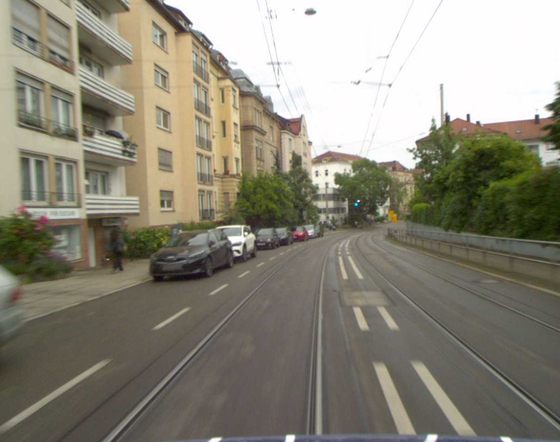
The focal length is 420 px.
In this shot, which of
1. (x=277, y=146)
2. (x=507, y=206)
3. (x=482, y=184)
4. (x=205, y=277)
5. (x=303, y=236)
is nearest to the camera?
(x=205, y=277)

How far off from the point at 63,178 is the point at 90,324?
11.2 meters

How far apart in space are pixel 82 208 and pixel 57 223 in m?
1.75

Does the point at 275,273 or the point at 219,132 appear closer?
the point at 275,273

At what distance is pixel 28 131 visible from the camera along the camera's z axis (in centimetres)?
1492

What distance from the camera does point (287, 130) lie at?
2702 inches

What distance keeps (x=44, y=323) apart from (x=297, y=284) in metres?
5.73

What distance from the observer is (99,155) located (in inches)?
846

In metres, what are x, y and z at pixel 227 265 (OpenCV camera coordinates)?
(-1.86, 1.60, 15.12)

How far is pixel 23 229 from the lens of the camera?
1262 centimetres

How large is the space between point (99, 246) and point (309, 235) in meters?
24.3

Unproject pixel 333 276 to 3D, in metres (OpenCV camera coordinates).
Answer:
(1.55, 1.60, 11.87)

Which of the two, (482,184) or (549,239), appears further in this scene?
(482,184)

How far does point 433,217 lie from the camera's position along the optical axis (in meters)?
31.3

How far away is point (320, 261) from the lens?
16.7 metres

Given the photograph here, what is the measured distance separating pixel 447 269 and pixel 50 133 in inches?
593

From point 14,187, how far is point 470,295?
14.2 m

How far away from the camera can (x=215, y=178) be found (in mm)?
35781

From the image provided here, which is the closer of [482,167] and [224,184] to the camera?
[482,167]

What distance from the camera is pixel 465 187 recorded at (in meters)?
21.9

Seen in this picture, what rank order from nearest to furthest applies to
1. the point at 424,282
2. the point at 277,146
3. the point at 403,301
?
the point at 403,301 < the point at 424,282 < the point at 277,146

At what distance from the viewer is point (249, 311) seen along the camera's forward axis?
25.8 ft

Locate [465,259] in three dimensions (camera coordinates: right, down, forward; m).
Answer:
(6.71, 1.42, 15.00)
